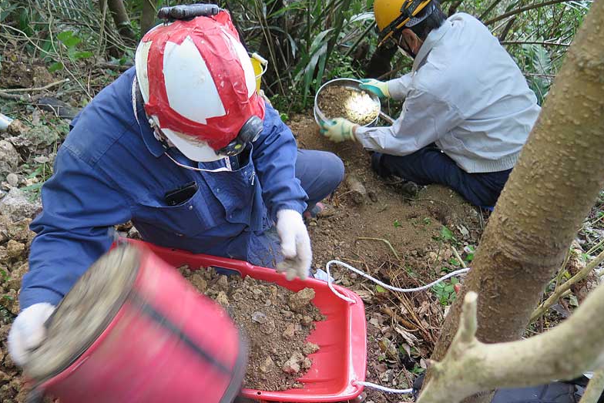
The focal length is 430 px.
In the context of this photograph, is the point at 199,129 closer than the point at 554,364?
No

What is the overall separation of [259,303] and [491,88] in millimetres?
1796

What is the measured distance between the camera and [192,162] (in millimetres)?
1535

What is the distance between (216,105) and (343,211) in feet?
4.74

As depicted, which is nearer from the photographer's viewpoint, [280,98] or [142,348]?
[142,348]

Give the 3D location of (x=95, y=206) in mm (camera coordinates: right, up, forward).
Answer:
(-682, -15, 1427)

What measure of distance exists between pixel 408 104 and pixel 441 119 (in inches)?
8.4

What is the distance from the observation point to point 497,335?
935mm

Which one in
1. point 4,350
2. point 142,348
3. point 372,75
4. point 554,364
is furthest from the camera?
point 372,75

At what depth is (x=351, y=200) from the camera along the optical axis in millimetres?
2616

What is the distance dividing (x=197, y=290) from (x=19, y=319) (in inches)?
24.4

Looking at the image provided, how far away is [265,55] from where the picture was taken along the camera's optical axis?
127 inches

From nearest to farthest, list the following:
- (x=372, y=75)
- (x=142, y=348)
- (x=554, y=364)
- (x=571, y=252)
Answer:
1. (x=554, y=364)
2. (x=142, y=348)
3. (x=571, y=252)
4. (x=372, y=75)

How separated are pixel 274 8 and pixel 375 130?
118 centimetres

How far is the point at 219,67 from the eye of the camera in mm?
1203

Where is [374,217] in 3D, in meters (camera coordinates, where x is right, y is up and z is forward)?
(0.43, -0.10, 2.56)

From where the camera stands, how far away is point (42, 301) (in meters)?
1.26

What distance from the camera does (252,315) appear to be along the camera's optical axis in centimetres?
169

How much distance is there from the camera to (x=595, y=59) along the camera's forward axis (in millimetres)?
644

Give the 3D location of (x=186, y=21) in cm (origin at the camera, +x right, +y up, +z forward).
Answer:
(-34, 53, 129)

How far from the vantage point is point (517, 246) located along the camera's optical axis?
0.82 meters

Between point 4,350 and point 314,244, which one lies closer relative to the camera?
point 4,350

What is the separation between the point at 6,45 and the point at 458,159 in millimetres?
2992
